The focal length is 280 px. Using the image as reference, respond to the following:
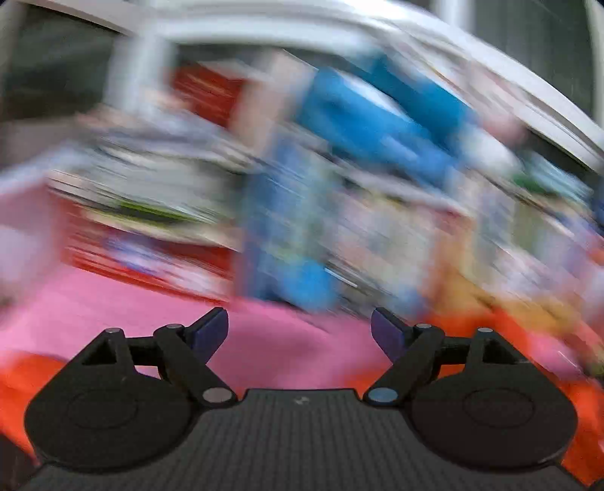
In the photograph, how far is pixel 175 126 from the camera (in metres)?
0.330

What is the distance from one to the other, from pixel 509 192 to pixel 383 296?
341 millimetres

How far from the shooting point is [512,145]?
1.460 ft

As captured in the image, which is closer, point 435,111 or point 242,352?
point 242,352

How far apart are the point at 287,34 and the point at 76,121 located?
0.474 m

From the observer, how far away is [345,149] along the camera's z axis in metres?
0.410

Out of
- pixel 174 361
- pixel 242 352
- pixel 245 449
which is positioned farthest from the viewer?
pixel 242 352

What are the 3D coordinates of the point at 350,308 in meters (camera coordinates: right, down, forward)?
(0.079, 0.107, 0.453)

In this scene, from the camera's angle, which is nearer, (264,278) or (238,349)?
(238,349)

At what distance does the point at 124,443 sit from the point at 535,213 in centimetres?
69.7

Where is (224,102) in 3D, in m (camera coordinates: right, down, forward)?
(-0.115, -0.210, 0.370)

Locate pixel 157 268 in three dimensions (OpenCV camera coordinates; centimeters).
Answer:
(-24.5, 4.2, 43.1)

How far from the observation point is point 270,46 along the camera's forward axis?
1.674 ft

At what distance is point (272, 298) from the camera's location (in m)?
0.461

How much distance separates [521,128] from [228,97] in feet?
1.895

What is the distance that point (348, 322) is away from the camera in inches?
17.36

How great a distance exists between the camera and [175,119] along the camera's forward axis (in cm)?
33.3

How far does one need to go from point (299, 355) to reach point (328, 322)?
0.307ft

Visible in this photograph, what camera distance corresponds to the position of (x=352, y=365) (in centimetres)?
35.0

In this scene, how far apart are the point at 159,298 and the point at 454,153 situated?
54.2 centimetres

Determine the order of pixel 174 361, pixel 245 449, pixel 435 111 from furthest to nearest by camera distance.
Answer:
pixel 435 111
pixel 174 361
pixel 245 449

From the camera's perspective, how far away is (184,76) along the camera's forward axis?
1.168ft

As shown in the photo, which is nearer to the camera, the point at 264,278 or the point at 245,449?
the point at 245,449
